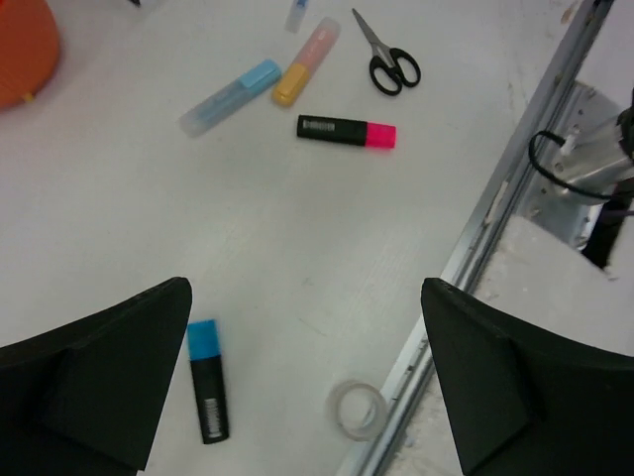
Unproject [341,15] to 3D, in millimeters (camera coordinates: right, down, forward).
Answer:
(25, -262, 442)

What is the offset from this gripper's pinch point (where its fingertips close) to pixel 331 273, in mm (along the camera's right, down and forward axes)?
(17, 14, 236)

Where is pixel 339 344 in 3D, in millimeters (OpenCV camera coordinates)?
(19, 98, 374)

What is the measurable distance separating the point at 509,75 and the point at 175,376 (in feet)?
1.643

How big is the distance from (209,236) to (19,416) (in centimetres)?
31.3

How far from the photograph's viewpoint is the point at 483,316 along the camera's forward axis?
99mm

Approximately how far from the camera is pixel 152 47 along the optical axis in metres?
0.397

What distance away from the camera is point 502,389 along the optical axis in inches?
3.33

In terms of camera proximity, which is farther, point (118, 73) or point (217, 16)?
point (217, 16)

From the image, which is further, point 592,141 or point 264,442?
point 592,141

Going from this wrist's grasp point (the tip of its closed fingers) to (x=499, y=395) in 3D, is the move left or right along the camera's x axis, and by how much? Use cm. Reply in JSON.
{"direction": "right", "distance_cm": 4.6}

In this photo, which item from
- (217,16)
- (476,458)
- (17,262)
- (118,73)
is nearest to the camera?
(476,458)

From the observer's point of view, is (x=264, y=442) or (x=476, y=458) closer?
(x=476, y=458)

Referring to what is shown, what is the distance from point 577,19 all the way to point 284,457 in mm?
635

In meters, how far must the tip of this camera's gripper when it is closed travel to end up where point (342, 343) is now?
0.241

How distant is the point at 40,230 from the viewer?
347mm

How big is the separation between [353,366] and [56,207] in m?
0.314

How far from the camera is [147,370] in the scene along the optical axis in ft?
0.372

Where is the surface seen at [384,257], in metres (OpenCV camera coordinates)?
(0.067, 0.015, 0.398)

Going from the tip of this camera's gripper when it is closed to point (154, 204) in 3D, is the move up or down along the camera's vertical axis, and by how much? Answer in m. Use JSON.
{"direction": "up", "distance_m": 0.053}

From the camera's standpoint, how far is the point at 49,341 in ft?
0.277

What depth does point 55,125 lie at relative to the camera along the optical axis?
1.201ft

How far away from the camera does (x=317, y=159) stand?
0.405 m

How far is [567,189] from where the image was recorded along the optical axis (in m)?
0.427

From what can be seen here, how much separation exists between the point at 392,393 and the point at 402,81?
1.094 feet

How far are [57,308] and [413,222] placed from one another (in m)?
0.348

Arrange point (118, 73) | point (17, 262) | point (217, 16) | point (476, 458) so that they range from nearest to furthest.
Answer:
1. point (476, 458)
2. point (17, 262)
3. point (118, 73)
4. point (217, 16)
